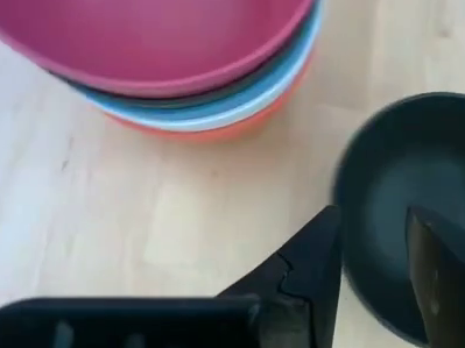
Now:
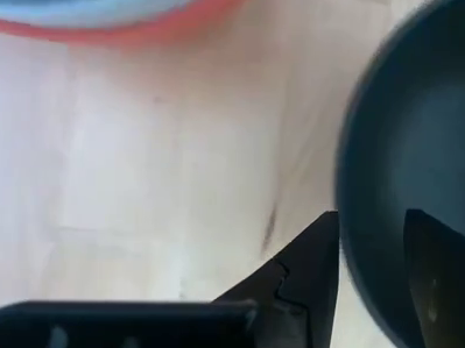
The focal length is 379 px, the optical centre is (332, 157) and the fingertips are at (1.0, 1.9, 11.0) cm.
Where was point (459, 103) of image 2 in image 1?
[409, 174]
